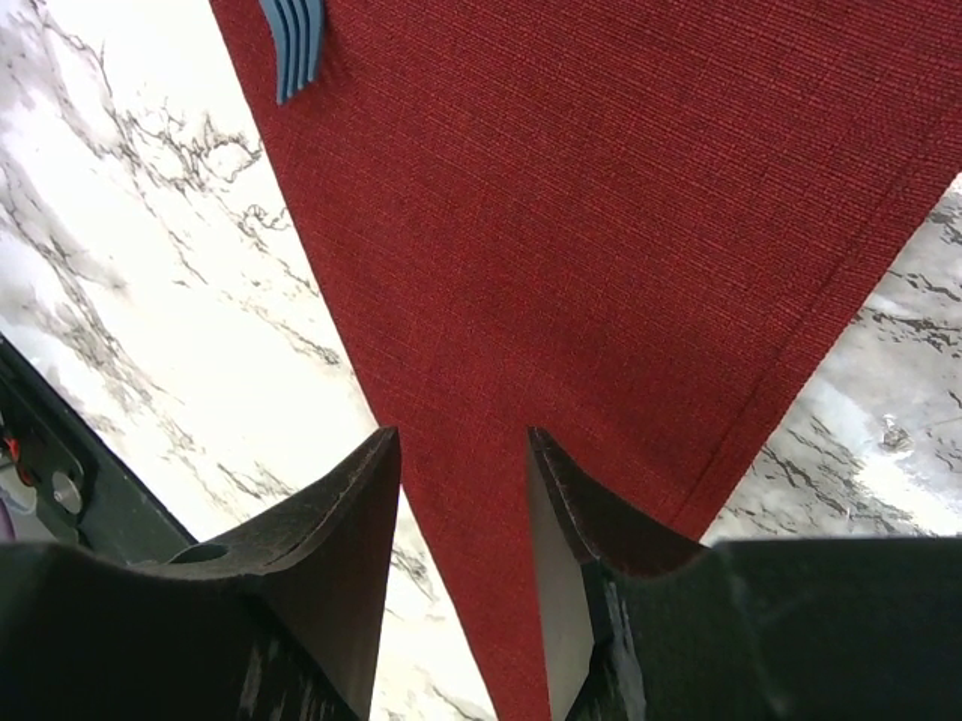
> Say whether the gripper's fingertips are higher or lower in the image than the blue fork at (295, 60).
Lower.
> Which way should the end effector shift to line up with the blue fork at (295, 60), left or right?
Left.
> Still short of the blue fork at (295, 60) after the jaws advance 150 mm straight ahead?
No.
